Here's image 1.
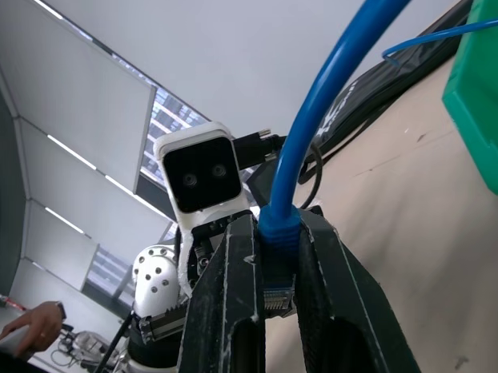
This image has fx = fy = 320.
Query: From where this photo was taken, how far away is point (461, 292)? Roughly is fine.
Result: 18 cm.
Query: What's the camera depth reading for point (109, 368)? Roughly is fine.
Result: It's roughly 28 cm from the lens.
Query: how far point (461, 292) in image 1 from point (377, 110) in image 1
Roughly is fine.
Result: 42 cm
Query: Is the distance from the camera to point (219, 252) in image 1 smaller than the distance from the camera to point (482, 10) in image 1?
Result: Yes
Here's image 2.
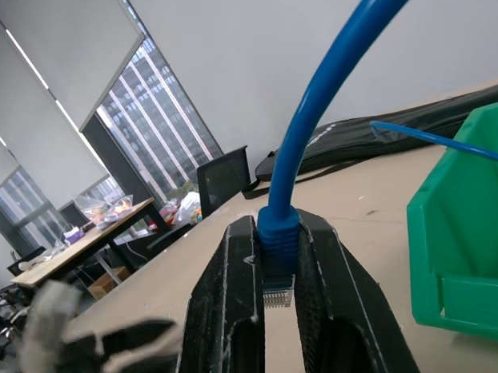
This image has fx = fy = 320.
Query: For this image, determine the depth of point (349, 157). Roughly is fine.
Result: Estimated at 52 cm.
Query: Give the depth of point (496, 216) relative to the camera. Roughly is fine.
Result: Somewhere near 20 cm.
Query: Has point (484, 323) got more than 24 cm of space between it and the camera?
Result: No
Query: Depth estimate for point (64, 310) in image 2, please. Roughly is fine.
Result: Around 24 cm.
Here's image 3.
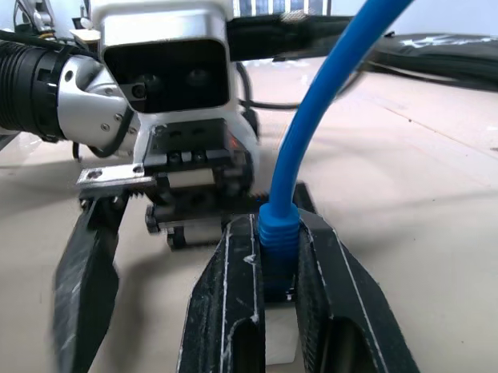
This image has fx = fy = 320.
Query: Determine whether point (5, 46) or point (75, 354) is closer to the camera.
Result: It's point (75, 354).
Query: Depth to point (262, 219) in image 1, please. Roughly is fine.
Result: Roughly 8 cm from the viewpoint.
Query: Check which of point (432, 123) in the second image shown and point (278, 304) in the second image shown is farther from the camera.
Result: It would be point (432, 123) in the second image shown.
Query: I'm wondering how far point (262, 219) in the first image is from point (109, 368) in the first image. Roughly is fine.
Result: It comes to 29 cm.
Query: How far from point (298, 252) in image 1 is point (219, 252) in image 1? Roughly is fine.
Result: The distance is about 2 cm.
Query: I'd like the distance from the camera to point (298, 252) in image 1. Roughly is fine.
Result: I'd estimate 8 cm.
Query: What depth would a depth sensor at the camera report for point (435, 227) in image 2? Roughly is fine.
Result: Estimated at 17 cm.
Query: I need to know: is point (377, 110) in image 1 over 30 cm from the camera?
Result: Yes
